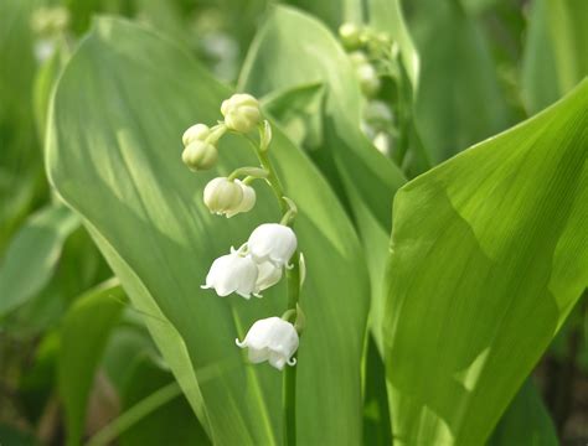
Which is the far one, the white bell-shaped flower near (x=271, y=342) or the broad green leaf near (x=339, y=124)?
The broad green leaf.
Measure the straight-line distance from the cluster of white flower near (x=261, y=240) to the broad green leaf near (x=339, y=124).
Approximately 7.2 cm.
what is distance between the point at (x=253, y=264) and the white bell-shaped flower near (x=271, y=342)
Approximately 1.1 cm.
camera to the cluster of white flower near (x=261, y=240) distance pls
Approximately 22.5 cm.
